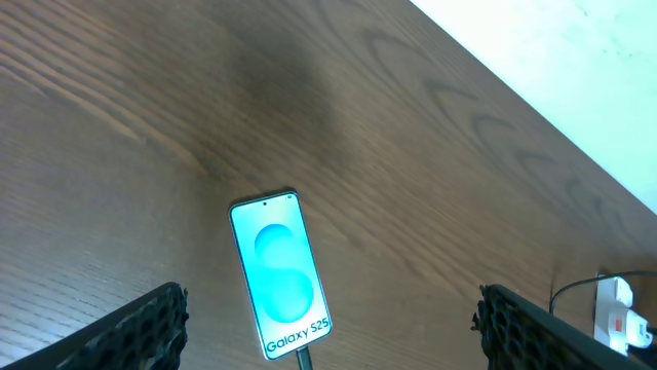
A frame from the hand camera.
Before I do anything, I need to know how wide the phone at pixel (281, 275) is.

67 mm

